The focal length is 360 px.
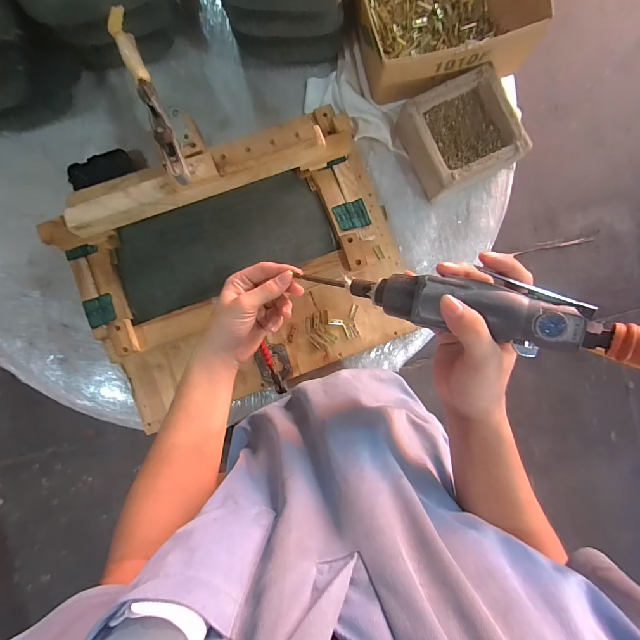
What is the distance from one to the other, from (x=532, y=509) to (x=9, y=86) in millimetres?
928

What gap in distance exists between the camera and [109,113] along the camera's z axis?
2.194ft

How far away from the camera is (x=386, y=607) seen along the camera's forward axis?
0.180 metres

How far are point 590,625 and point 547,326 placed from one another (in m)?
0.179

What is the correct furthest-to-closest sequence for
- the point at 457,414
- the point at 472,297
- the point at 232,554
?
the point at 457,414
the point at 472,297
the point at 232,554

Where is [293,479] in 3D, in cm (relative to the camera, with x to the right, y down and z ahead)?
(-2.2, 12.9, 29.1)

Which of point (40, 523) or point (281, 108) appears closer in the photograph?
point (281, 108)

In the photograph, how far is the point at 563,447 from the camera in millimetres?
1438

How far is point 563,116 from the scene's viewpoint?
1.646m

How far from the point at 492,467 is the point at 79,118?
34.36 inches

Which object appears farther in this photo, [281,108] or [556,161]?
[556,161]

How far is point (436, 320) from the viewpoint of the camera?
31.3cm

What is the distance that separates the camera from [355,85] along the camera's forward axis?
68.2cm

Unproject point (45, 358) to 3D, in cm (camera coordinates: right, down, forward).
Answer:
(-51.5, 7.3, 67.3)

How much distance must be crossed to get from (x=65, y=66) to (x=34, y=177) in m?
0.206

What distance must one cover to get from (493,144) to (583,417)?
130.2 centimetres

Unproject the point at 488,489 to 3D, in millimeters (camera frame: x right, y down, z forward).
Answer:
(160, 161, 340)

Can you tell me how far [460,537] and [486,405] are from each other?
12.2 cm

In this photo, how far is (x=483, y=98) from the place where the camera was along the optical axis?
0.656 metres

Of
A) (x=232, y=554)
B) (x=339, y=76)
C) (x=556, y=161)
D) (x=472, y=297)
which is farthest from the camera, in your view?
(x=556, y=161)

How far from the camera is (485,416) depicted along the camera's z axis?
327mm

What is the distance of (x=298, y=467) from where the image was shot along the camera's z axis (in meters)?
0.311
